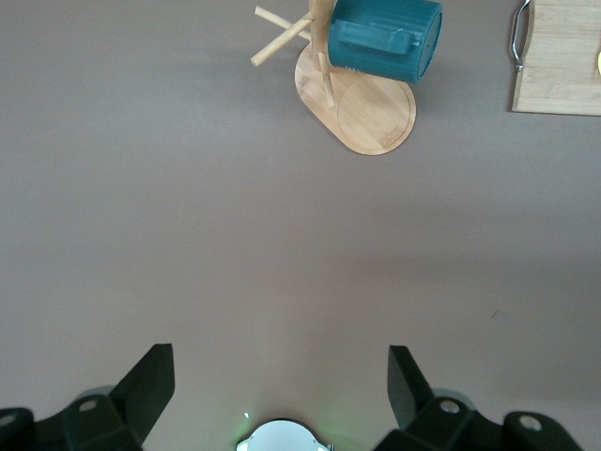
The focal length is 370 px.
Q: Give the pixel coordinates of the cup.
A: <384, 38>
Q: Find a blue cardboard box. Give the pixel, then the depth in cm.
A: I don't see the blue cardboard box anywhere in the frame.
